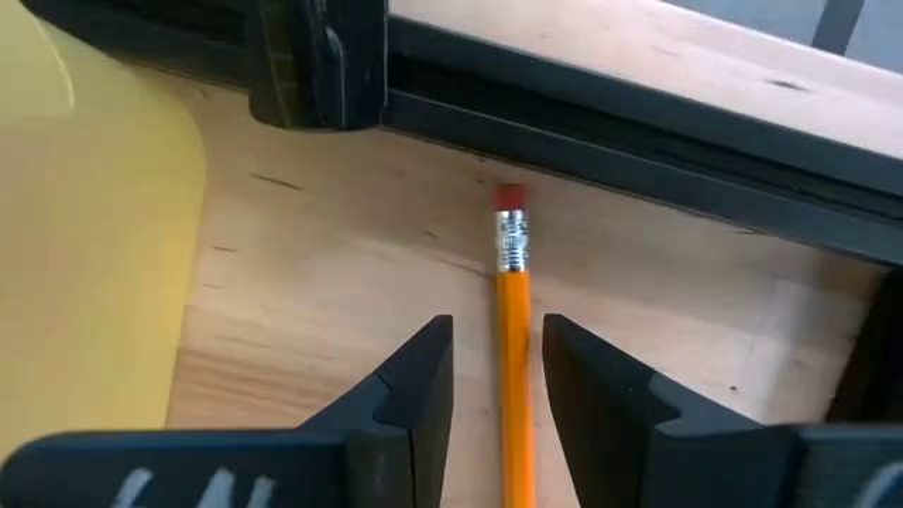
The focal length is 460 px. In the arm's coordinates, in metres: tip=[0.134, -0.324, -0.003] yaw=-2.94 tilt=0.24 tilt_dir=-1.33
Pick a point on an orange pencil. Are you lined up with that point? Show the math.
Orange pencil: pixel (511, 352)
Where the gripper would land: (504, 329)
Gap right in the picture ≈ 0.002 m
Gap up in the picture ≈ -0.005 m
Picture right, in the arm's axes = (cos(yaw), sin(yaw)) = (cos(-2.94), sin(-2.94)) = (-0.980, -0.200)
Picture up, in the arm's axes = (-sin(yaw), cos(yaw)) = (0.200, -0.980)
Move = gap right × picture right + gap up × picture up = 0.002 × (-0.980, -0.200) + (-0.005) × (0.200, -0.980) = (-0.003, 0.004) m
New position = tip + move = (0.134, -0.324) + (-0.003, 0.004) = (0.131, -0.320) m
Distance to move = √((-0.003)² + 0.004²) = 0.005 m
Lined up (within 0.02 m)? 0.005 < 0.02, so yes
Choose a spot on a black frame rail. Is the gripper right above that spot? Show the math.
Black frame rail: pixel (593, 134)
Where the gripper would land: (504, 329)
Gap right in the picture ≈ 0.016 m
Gap up in the picture ≈ 0.045 m
Picture right, in the arm's axes = (cos(yaw), sin(yaw)) = (cos(-2.94), sin(-2.94)) = (-0.980, -0.200)
Picture up, in the arm's axes = (-sin(yaw), cos(yaw)) = (0.200, -0.980)
Move = gap right × picture right + gap up × picture up = 0.016 × (-0.980, -0.200) + 0.045 × (0.200, -0.980) = (-0.007, -0.047) m
New position = tip + move = (0.134, -0.324) + (-0.007, -0.047) = (0.127, -0.371) m
Distance to move = √((-0.007)² + (-0.047)²) = 0.048 m
Lined up (within 0.02 m)? 0.048 ≥ 0.02, so no
